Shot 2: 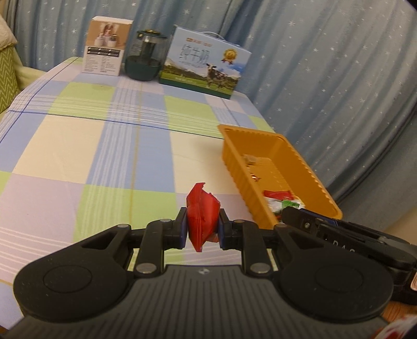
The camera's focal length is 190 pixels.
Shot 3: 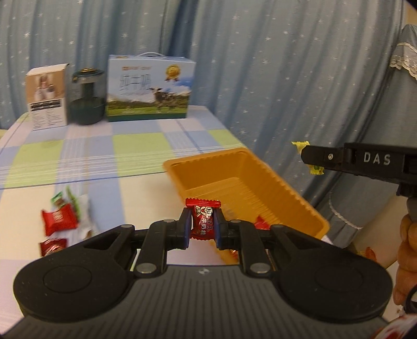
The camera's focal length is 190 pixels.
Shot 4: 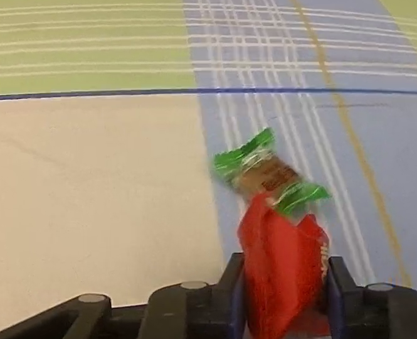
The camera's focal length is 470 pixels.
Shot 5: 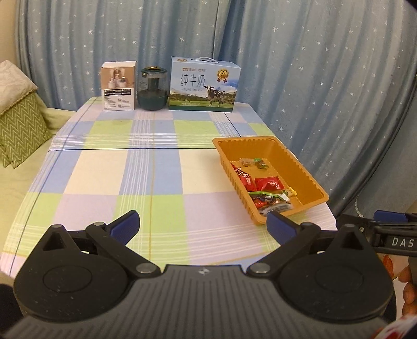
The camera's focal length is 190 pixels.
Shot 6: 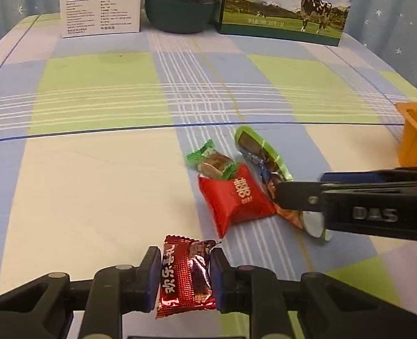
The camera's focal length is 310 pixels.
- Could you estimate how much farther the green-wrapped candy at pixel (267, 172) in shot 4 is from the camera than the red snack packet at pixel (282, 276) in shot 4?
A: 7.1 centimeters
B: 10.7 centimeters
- A
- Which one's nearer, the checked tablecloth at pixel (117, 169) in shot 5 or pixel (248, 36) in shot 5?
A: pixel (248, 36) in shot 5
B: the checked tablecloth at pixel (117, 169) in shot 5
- B
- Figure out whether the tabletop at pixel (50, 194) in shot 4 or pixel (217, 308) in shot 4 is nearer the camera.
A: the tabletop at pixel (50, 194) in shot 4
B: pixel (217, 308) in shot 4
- B
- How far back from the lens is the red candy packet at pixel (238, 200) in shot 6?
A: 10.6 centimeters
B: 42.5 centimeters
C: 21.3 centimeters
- C
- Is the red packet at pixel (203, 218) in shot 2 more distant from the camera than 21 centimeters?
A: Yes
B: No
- B
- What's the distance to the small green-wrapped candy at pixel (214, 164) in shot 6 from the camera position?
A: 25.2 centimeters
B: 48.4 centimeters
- A
